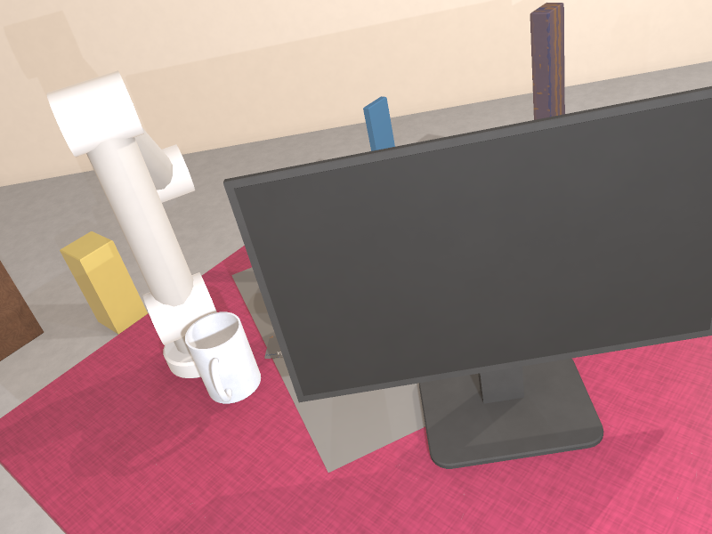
depth to the monitor at column 489, row 267 - 75.5 cm.
the mug at column 224, row 359 camera depth - 95.8 cm.
the surface at column 52, row 391 farther than the surface at column 408, row 386 by - 14.7 cm.
deeper of the surface at column 480, row 253 and the surface at column 83, row 391 - The surface at column 83, row 391.
shallower of the surface at column 246, row 323 and the surface at column 287, row 454 - The surface at column 287, row 454.
the surface at column 149, row 143 distance from viewpoint - 98.6 cm.
